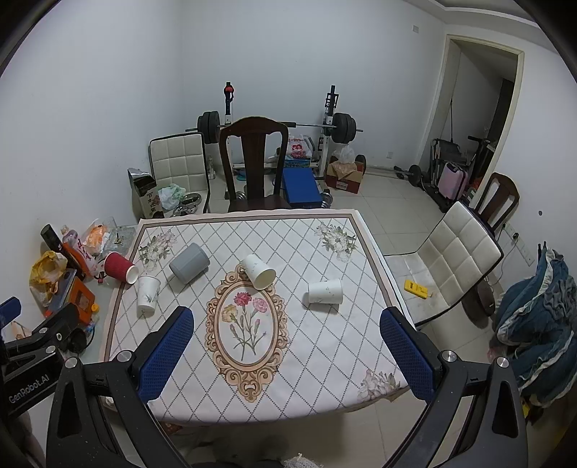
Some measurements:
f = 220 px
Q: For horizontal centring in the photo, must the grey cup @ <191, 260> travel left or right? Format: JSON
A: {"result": "right"}
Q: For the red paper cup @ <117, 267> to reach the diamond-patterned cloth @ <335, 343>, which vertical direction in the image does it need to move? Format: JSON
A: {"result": "down"}
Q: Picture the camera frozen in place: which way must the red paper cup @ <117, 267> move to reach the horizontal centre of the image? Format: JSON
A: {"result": "right"}
